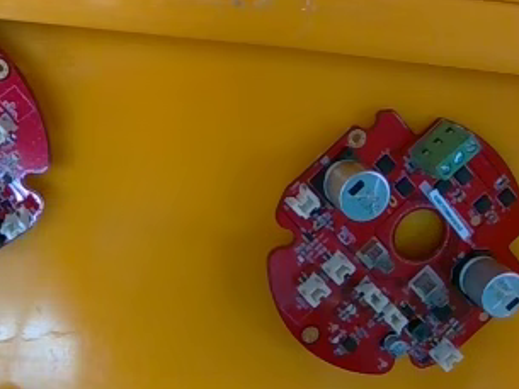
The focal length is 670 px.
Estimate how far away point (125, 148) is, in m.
0.219
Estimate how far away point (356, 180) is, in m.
0.198
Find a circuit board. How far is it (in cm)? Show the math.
Location: (344, 293)
Opposite edges: (312, 350), (481, 139)
Apparent size = √((481 − 312)² + (350 − 139)²) = 270 px
Physical size ≈ 8.9 cm
Depth = focal length × physical size ÷ apparent size = 670 × 8.9 ÷ 270 = 22.1 cm
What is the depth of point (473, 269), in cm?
22.3
